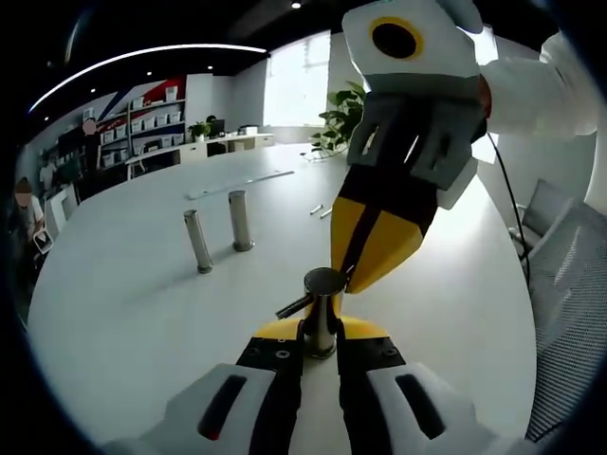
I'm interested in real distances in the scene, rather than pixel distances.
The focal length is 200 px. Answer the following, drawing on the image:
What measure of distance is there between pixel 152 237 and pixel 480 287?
43.8cm

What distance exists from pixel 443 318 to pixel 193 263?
25.3 centimetres

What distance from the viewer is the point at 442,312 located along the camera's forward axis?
0.480ft

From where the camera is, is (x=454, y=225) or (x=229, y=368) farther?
(x=454, y=225)

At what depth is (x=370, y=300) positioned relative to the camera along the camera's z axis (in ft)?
0.535

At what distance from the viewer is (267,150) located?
991mm

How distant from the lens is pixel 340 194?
0.115 metres

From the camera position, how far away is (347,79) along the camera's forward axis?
2.223 metres

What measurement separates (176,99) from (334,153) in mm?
5219

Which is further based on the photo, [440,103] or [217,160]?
[217,160]

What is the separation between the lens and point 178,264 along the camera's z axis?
182mm

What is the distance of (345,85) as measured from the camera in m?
2.292

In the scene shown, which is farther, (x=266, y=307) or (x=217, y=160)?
(x=217, y=160)

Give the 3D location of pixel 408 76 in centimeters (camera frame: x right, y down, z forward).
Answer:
(5.3, -9.0, 8.1)

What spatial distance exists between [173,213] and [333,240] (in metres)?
0.321

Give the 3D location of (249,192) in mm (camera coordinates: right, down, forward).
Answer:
(-134, -78, 384)

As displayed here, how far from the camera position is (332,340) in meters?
0.112
